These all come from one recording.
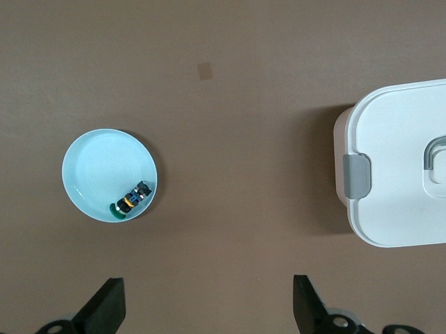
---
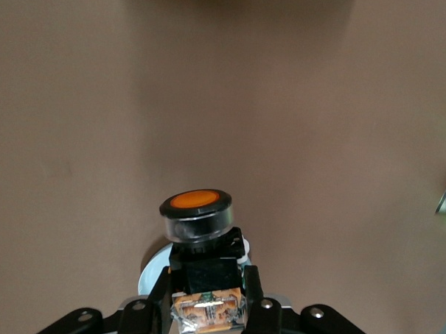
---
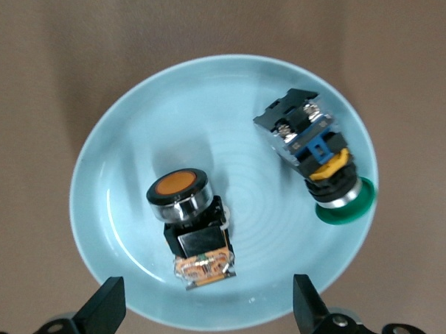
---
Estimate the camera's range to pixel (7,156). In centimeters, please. Looks like 16.3 cm.
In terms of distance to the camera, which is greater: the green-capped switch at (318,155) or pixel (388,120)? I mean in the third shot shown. The farther one is pixel (388,120).
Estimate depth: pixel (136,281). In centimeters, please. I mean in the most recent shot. The camera is 19.4 cm from pixel (136,281).
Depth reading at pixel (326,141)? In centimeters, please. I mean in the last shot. It's roughly 14.5 cm from the lens.
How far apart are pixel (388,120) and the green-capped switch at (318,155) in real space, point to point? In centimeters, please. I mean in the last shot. I get 7.6 cm.
